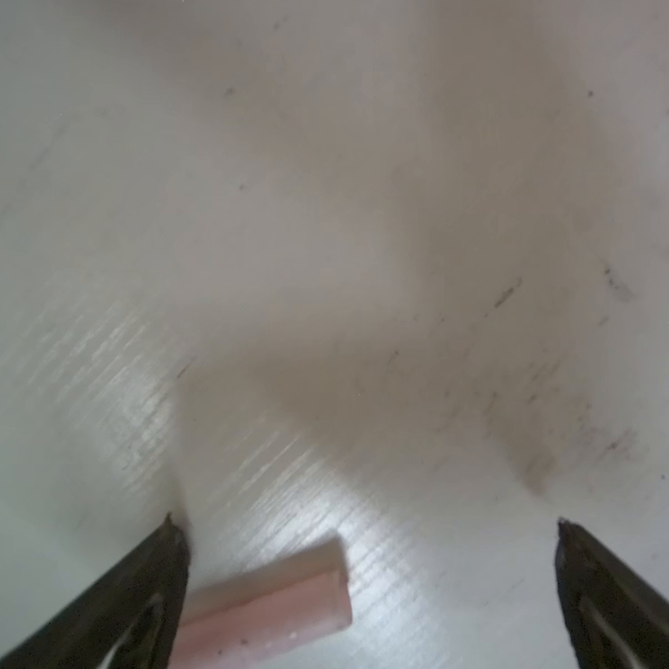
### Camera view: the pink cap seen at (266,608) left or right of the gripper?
Pretty sure it's left.

